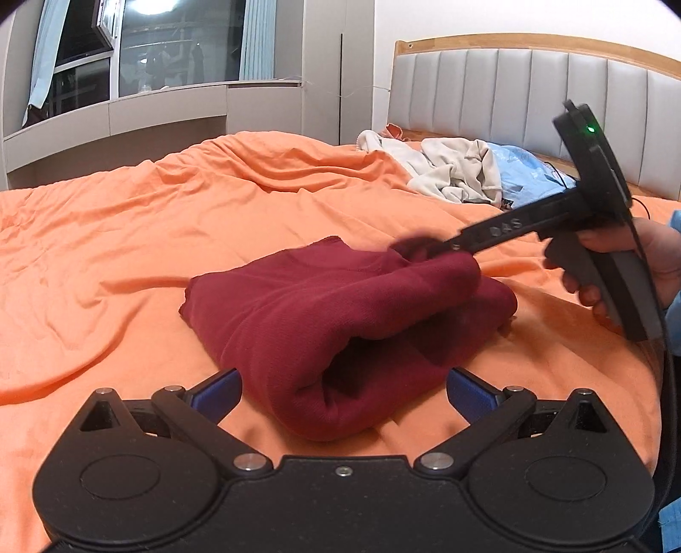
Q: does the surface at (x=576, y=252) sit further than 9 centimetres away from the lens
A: Yes
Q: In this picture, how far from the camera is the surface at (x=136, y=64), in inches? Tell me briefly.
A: From the viewpoint of this photo, the surface at (x=136, y=64) is 59.7 inches away.
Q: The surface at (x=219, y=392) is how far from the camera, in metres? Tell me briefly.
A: The surface at (x=219, y=392) sits 0.116 metres from the camera.
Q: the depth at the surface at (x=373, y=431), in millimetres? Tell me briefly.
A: The surface at (x=373, y=431) is at a depth of 167 millimetres.
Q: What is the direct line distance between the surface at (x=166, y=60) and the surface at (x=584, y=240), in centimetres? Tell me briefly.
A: A string stretched from the surface at (x=166, y=60) to the surface at (x=584, y=240) would measure 276.0 centimetres.
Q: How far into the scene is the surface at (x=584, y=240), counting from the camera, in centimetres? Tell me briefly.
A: The depth of the surface at (x=584, y=240) is 18.9 centimetres.
